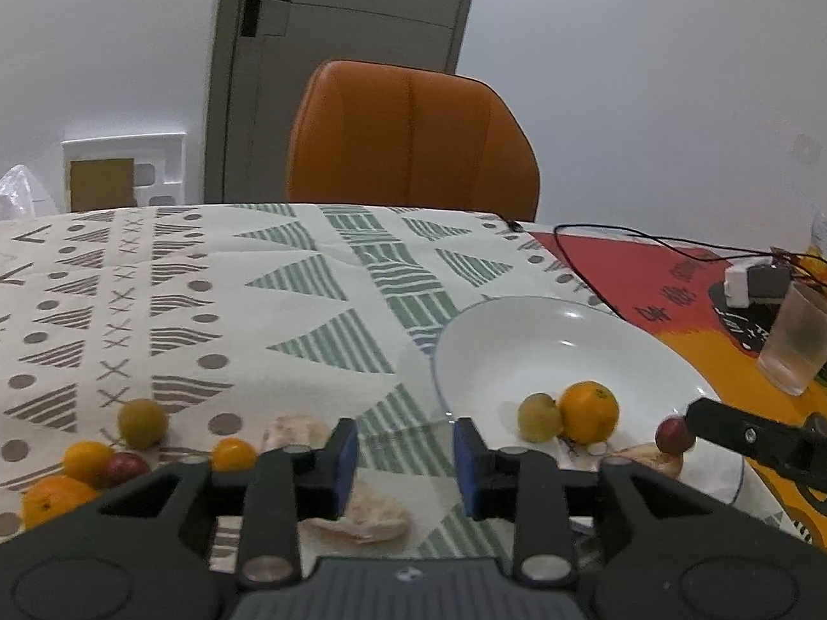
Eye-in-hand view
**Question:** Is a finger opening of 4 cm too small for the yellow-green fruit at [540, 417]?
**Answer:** nope

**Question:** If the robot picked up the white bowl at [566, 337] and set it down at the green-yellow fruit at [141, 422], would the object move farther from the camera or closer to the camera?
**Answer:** closer

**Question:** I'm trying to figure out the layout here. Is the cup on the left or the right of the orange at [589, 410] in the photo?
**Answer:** right

